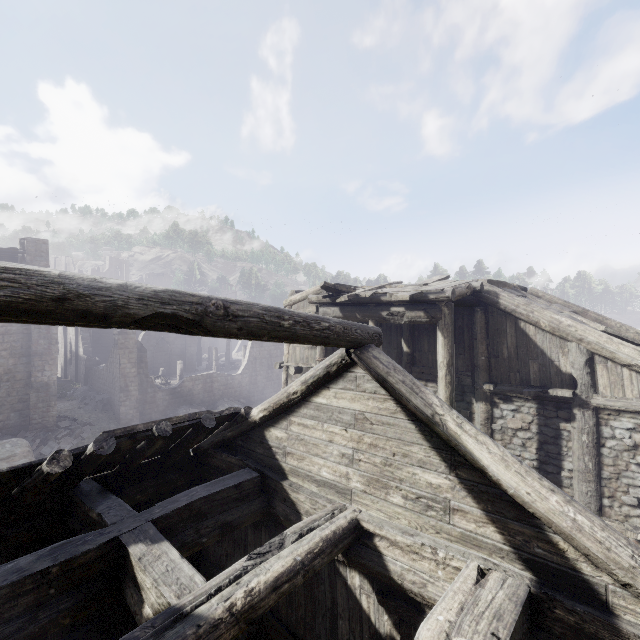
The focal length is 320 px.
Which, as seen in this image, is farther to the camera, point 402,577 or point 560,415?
point 560,415

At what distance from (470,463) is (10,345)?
85.1ft

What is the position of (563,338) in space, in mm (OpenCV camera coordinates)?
(6355, 483, 8352)

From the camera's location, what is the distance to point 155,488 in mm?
6922

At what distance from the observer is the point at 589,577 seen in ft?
10.6

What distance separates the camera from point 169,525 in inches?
186

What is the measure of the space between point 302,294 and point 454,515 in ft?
31.0

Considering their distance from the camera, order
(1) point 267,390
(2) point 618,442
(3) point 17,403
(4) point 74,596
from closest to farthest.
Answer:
(4) point 74,596 → (2) point 618,442 → (3) point 17,403 → (1) point 267,390

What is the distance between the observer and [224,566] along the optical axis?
734 centimetres

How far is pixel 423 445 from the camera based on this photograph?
14.5 feet

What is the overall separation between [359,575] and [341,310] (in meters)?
7.29

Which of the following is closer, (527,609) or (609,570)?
(609,570)

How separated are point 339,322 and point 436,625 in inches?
132

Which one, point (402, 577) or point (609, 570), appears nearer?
point (609, 570)

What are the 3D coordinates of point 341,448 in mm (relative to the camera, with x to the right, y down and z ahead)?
(353, 2110, 5254)

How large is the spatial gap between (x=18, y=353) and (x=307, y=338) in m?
24.2

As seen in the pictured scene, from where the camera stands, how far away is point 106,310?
260 cm

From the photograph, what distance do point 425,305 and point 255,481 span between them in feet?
19.8

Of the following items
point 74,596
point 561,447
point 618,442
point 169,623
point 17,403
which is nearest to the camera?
point 169,623

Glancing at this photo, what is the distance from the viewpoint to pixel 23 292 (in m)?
2.26

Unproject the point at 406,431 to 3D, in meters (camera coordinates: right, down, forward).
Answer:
(1.24, 1.60, 4.59)

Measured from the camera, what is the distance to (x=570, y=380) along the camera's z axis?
826 centimetres

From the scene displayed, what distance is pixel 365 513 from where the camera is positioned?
4.82m
